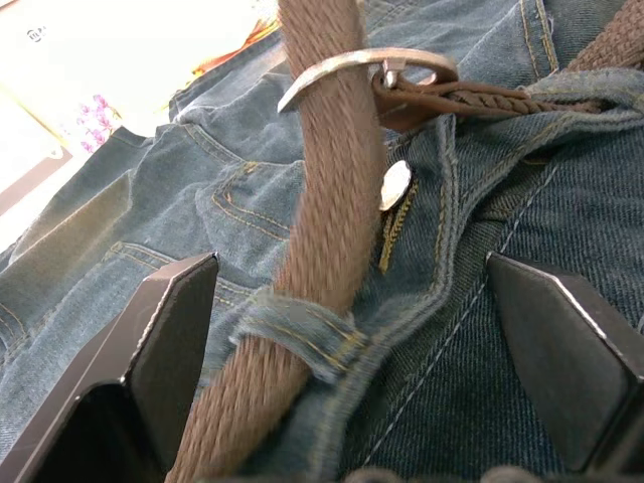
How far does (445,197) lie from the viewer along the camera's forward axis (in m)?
0.108

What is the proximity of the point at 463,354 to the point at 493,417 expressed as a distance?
15 mm

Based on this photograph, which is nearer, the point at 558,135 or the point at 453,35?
the point at 558,135

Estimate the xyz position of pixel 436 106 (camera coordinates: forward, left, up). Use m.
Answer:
(0.111, -0.032, 0.038)

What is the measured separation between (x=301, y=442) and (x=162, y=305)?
45mm

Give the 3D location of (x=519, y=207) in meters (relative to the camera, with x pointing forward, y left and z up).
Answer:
(0.108, -0.054, 0.009)

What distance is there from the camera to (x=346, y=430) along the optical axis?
0.090 metres

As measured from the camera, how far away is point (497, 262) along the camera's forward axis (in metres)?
0.096

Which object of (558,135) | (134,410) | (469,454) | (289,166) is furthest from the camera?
(289,166)

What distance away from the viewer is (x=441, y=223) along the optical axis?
108 millimetres

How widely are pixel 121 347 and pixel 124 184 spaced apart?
274mm

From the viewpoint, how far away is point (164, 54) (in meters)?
0.538

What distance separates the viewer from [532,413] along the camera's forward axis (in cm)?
8.6

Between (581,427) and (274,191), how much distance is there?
0.505ft

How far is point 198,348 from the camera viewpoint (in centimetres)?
8.5

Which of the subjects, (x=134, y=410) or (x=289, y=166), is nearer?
(x=134, y=410)

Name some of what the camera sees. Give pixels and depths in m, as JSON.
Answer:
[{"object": "metal buckle", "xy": [347, 61], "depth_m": 0.102}]

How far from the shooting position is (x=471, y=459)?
0.277 feet
